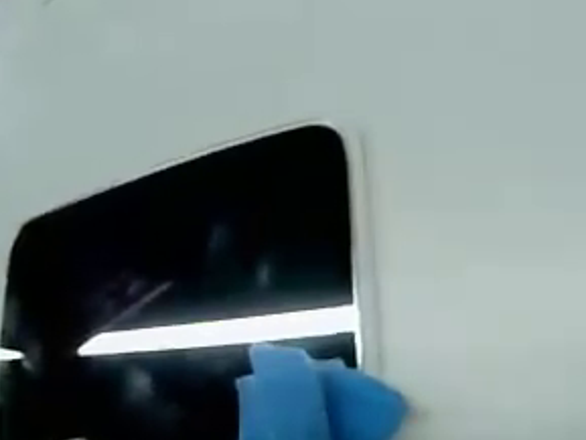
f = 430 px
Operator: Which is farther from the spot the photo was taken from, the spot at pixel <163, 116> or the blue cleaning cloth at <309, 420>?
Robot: the spot at pixel <163, 116>
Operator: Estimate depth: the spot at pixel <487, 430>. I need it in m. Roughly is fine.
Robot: approx. 0.11 m
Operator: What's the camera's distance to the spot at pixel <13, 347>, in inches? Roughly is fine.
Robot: approx. 8 in
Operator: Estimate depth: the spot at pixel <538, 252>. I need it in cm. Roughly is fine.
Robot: approx. 13 cm
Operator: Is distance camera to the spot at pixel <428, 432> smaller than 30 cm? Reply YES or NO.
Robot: YES
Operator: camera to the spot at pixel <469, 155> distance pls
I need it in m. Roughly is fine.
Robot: approx. 0.15 m
